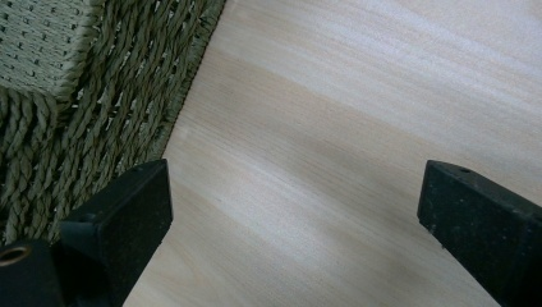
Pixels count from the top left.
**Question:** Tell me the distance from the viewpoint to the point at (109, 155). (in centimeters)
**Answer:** 13.3 cm

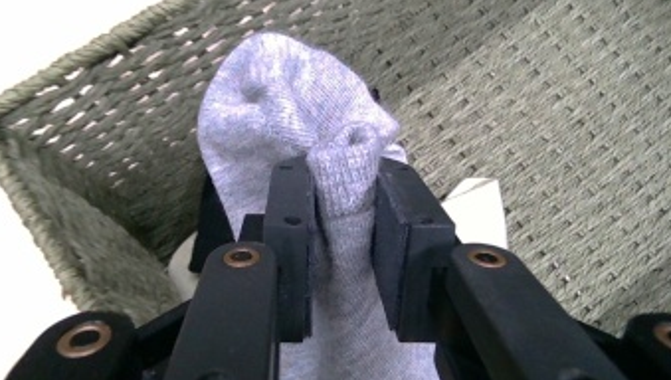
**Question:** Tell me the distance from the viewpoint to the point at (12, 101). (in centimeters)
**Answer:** 13.8 cm

